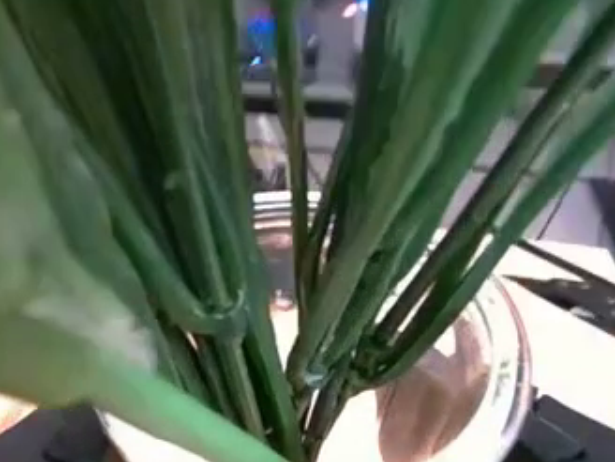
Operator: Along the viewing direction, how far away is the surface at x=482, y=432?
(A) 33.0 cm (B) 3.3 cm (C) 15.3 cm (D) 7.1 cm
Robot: (D)
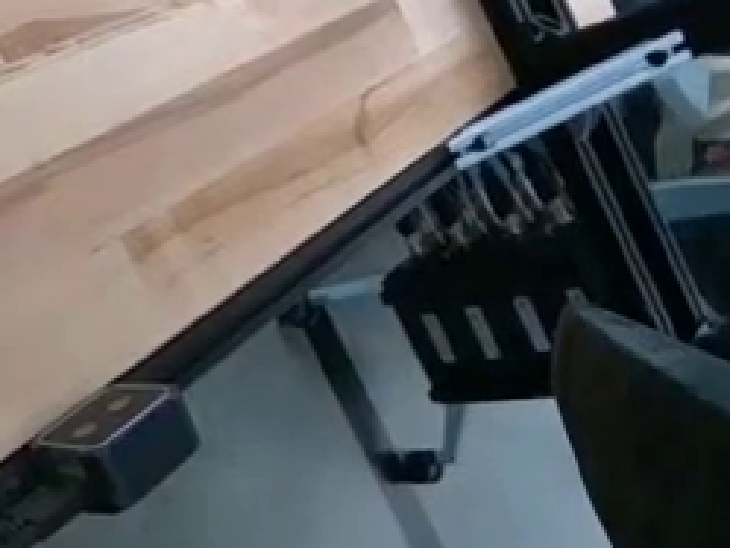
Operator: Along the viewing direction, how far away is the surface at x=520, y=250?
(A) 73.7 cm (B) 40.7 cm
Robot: (A)
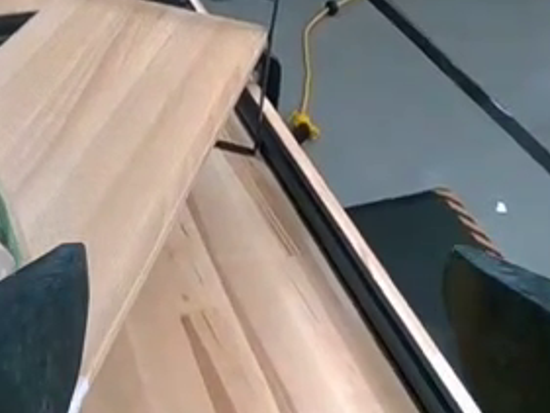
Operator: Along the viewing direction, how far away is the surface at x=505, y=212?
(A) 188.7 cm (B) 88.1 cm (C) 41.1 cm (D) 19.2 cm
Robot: (A)
